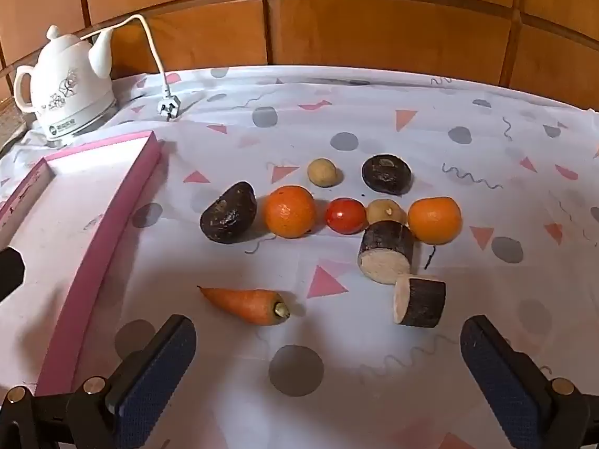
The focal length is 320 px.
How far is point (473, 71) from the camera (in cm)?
44.0
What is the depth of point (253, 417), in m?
0.140
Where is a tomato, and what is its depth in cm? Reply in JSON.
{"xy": [344, 213], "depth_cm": 23.6}
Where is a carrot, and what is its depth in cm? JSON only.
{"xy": [262, 308], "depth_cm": 17.4}
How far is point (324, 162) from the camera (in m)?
0.282
